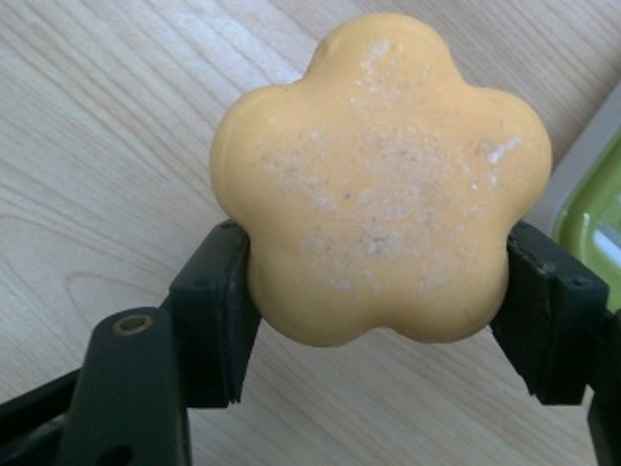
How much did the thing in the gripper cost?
I can't tell from the photo.
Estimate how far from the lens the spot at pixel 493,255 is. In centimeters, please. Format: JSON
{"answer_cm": 7.3}
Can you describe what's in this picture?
A black gripper is holding a yellow, flower-shaped object with whitish marks on it above a light wood-grain surface, with part of a green and pale container at the right edge.
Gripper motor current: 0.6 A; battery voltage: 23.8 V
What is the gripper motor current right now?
0.6 A
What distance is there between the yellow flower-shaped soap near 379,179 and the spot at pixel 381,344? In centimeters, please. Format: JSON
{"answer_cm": 9.4}
